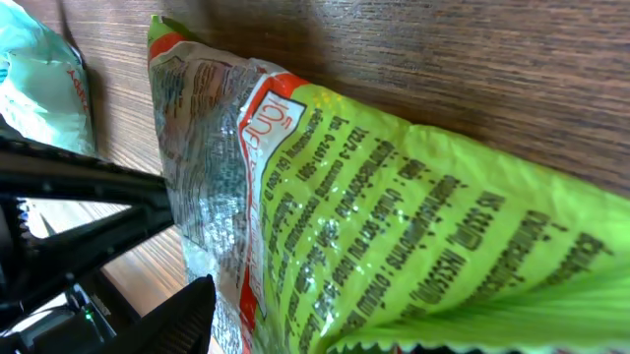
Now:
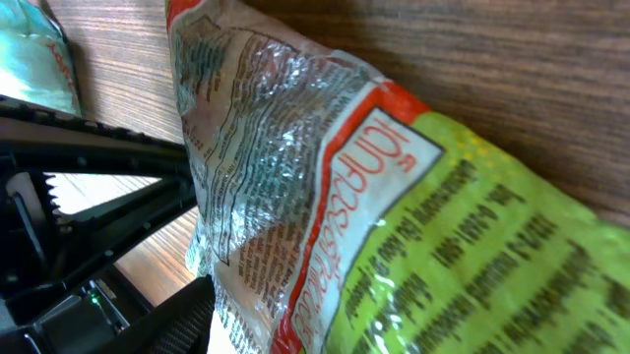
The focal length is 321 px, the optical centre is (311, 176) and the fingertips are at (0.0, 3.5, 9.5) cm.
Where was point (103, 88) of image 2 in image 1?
[118, 113]
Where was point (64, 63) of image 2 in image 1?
[81, 87]
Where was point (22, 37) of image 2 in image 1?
[44, 64]
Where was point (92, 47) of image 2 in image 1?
[110, 76]
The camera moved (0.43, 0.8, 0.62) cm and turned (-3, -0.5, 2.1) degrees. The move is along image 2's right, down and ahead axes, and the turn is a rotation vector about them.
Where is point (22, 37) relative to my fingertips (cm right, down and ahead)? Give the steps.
Same point in image 1: (44, 64)
Lens distortion: small
With the camera's turn undone = (44, 64) rotated by (3, 0.5, -2.1) degrees = (39, 56)
Disparity in y = 56 − 37 = 19 px
Pixels from centre = 56 − 176 = -120 px
Depth = (focal length × move down − pixels from centre × move ahead) / disparity = (321 × 0.8 − (-120) × 0.62) / 19 = (256.8 − (-74.4)) / 19 = 331.2 / 19 = 17.4 cm
Right of the camera ≈ -15.9 cm
Down from the camera ≈ -7.6 cm
Offset = (right, down, depth) − fingertips = (-15.9, -7.6, 17.4) − (0.0, 3.5, 9.5) = (-15.9, -11.1, 7.9) cm
Would the fingertips close on that exact spot? no
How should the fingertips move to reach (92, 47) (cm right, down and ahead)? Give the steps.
Same point in image 1: (110, 76)
Lens distortion: small, but the parallax is too slight for a reliable depth
Depth ≈ 17.7 cm
Right of the camera ≈ -12.3 cm
Down from the camera ≈ -7.2 cm
Offset = (right, down, depth) − fingertips = (-12.3, -7.2, 17.7) − (0.0, 3.5, 9.5) = (-12.3, -10.7, 8.2) cm
Would the fingertips close on that exact spot? no
